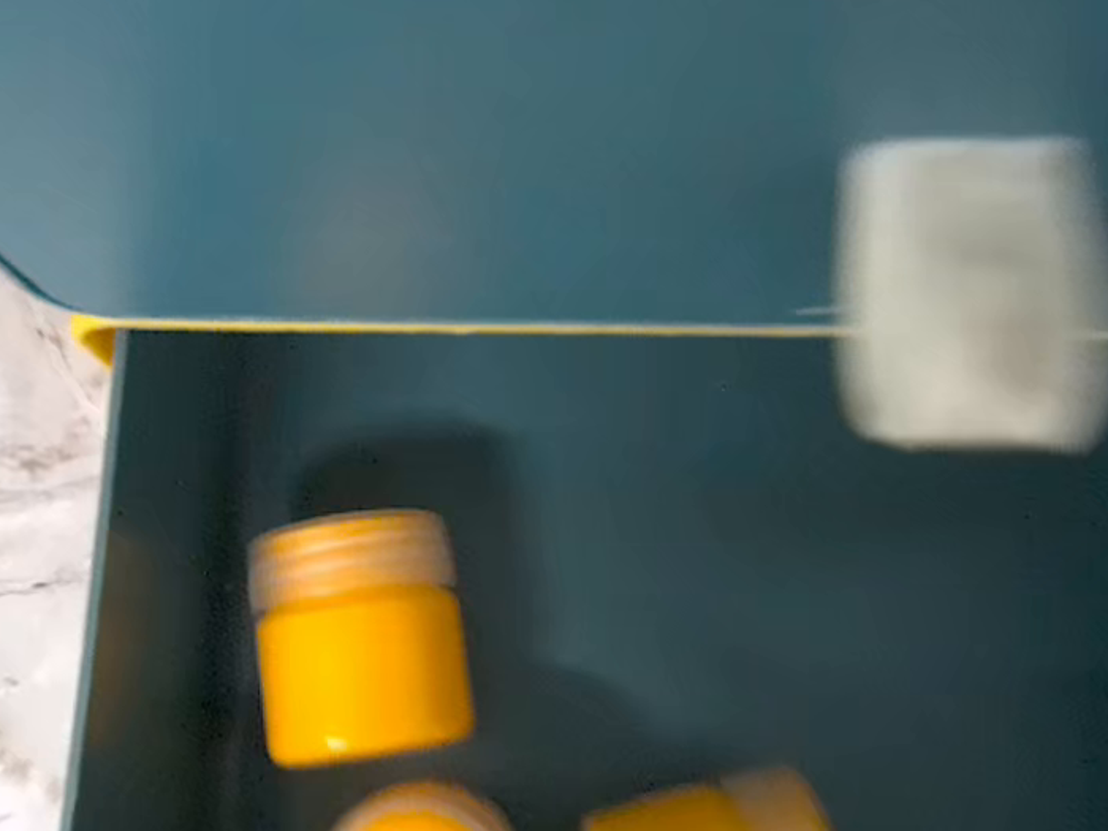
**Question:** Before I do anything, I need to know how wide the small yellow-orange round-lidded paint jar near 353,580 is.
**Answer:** Approximately 32 mm.

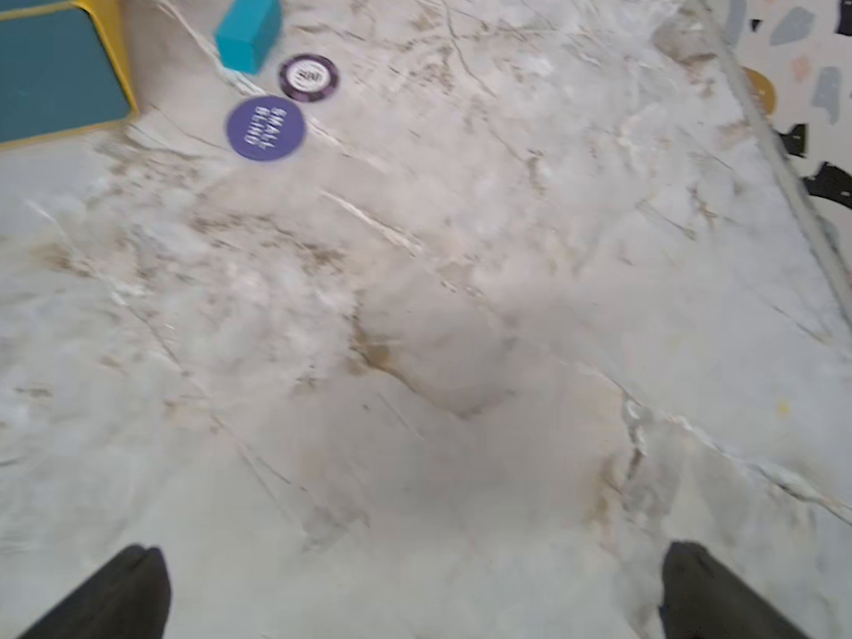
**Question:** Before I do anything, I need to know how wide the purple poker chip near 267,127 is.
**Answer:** Approximately 47 mm.

